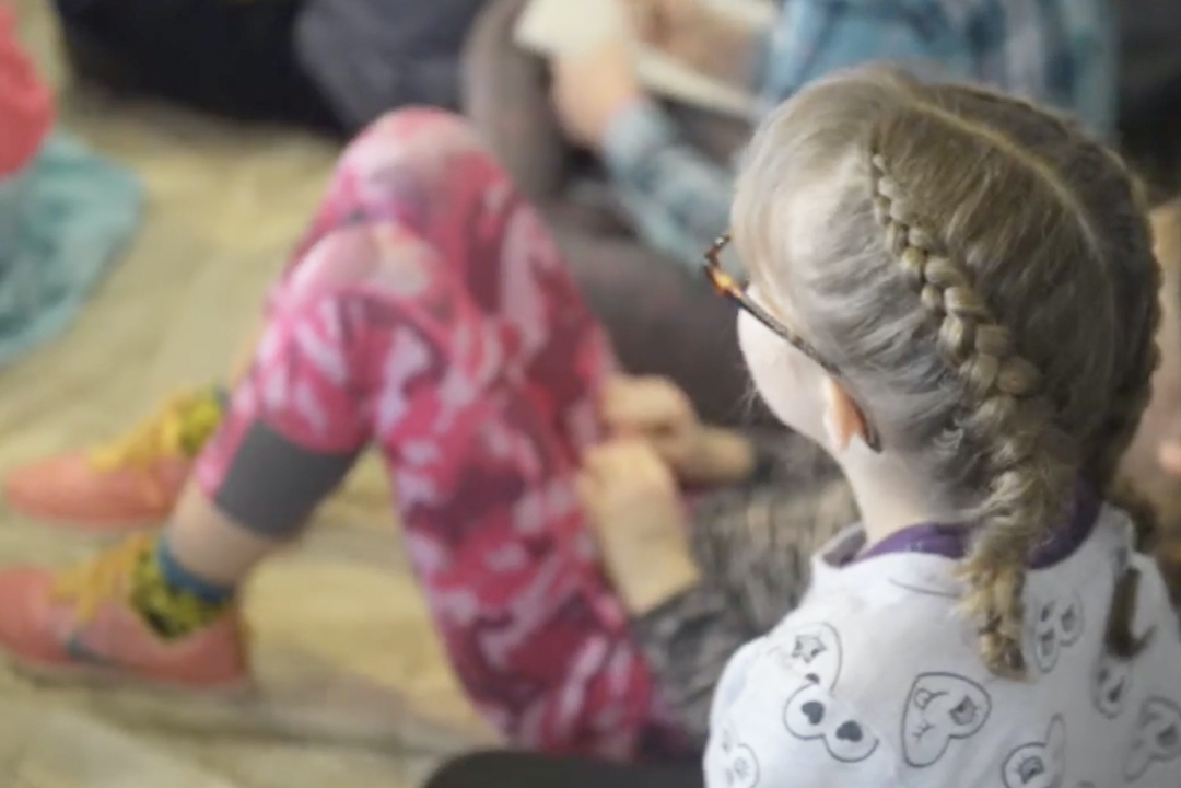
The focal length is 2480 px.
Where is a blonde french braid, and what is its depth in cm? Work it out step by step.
Position in the image: (987, 423)
Edges: (881, 158), (1022, 671)
Apparent span = sqrt((1022 - 881)**2 + (671 - 158)**2) = 532 px
True span ~ 21.6 cm
Depth = focal length * true span / apparent span = 2480 * 21.6 / 532 = 100.7 cm
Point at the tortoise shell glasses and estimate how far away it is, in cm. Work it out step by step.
Position in the image: (773, 325)
Edges: (705, 254), (880, 450)
Apparent span = sqrt((880 - 705)**2 + (450 - 254)**2) = 263 px
True span ~ 11.2 cm
Depth = focal length * true span / apparent span = 2480 * 11.2 / 263 = 105.6 cm
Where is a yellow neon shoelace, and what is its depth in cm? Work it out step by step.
Position in the image: (164, 433)
Edges: (94, 466), (221, 406)
Apparent span = sqrt((221 - 94)**2 + (466 - 406)**2) = 140 px
True span ~ 9.9 cm
Depth = focal length * true span / apparent span = 2480 * 9.9 / 140 = 175.4 cm
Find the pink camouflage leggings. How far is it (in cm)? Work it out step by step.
Position in the image: (452, 427)
Edges: (348, 152), (584, 753)
Apparent span = sqrt((584 - 348)**2 + (753 - 152)**2) = 646 px
True span ~ 37.3 cm
Depth = focal length * true span / apparent span = 2480 * 37.3 / 646 = 143.2 cm
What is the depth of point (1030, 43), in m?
1.466
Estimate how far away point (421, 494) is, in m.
1.416
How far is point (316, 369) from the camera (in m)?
1.428
